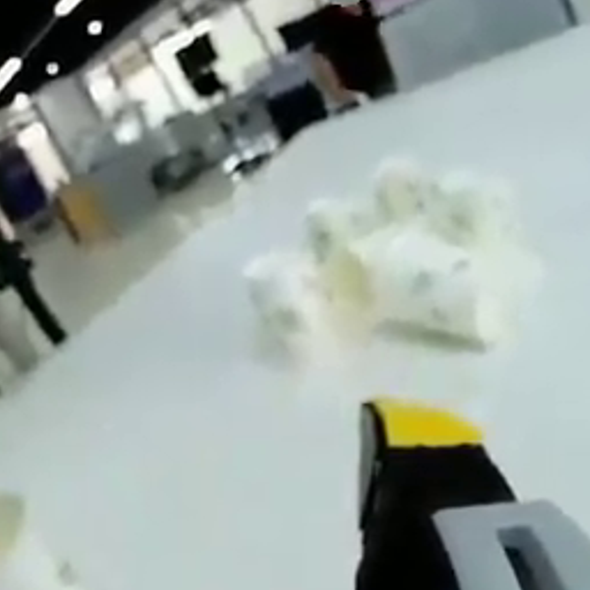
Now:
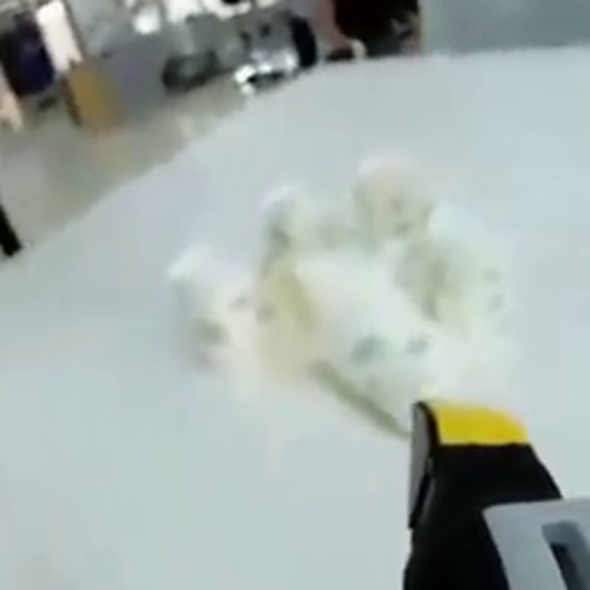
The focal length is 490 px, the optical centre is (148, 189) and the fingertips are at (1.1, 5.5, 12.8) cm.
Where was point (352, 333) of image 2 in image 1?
[405, 279]
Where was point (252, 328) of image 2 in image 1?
[322, 307]
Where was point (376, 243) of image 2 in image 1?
[403, 220]
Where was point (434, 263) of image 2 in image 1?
[454, 212]
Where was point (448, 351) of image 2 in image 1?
[485, 265]
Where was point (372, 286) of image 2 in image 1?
[412, 241]
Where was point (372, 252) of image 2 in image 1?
[403, 225]
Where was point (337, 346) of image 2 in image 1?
[394, 298]
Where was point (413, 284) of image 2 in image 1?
[445, 230]
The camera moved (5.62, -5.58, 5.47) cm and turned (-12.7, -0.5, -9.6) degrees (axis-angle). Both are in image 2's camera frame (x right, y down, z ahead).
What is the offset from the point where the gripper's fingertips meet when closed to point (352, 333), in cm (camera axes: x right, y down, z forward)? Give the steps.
Same point in image 1: (405, 279)
Lens distortion: large, but it mostly cancels out here
Without the rotation = (405, 279) rotated by (12.7, 0.5, 9.6) degrees = (395, 211)
Parallax in y = 211 - 333 = -122 px
Pixels from centre = 211 - 189 = 22 px
Depth = (focal length × move down - pixels from centre × move ahead) / parallax = (490 × (-5.58) - 22 × 5.47) / (-122) = (-2734.2 - 120.34) / (-122) = -2854.54 / (-122) = 23.4 cm
Right of the camera ≈ 10.7 cm
Down from the camera ≈ 7.6 cm
Offset = (right, down, depth) - fingertips = (10.7, 7.6, 23.4) - (1.1, 5.5, 12.8) = (9.6, 2.1, 10.6) cm
Between the fingers? no
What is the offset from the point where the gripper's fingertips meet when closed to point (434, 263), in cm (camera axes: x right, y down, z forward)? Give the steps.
Same point in image 1: (454, 212)
Lens distortion: large, but it mostly cancels out here
Without the rotation = (454, 212) rotated by (12.7, 0.5, 9.6) degrees = (462, 155)
Parallax in y = 155 - 263 = -108 px
Pixels from centre = 155 - 189 = -34 px
Depth = (focal length × move down - pixels from centre × move ahead) / parallax = (490 × (-5.58) - (-34) × 5.47) / (-108) = (-2734.2 - (-185.98)) / (-108) = -2548.22 / (-108) = 23.6 cm
Right of the camera ≈ 15.9 cm
Down from the camera ≈ 4.1 cm
Offset = (right, down, depth) - fingertips = (15.9, 4.1, 23.6) - (1.1, 5.5, 12.8) = (14.8, -1.4, 10.8) cm
Between the fingers? no
